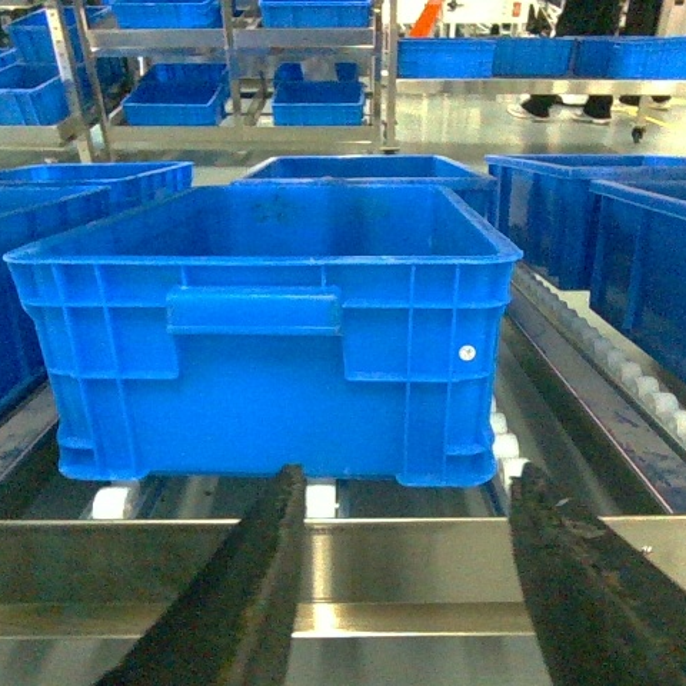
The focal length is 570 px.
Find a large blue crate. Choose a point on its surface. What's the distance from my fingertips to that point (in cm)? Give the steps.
Where the fingertips would meet: at (400, 486), depth ≈ 10.1 cm
Large blue crate: at (327, 306), depth ≈ 32.9 cm
Forward = object depth - fingertip depth = 32.9 - 10.1 = 22.8 cm
Right of the fingertips ≈ -2.2 cm
Down from the fingertips ≈ -5.2 cm
Distance = √(forward² + right² + down²) = √(22.8² + (-2.2)² + (-5.2)²) = 23.5 cm
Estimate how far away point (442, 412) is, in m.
0.371
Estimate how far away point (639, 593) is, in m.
0.068
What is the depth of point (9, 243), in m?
0.517
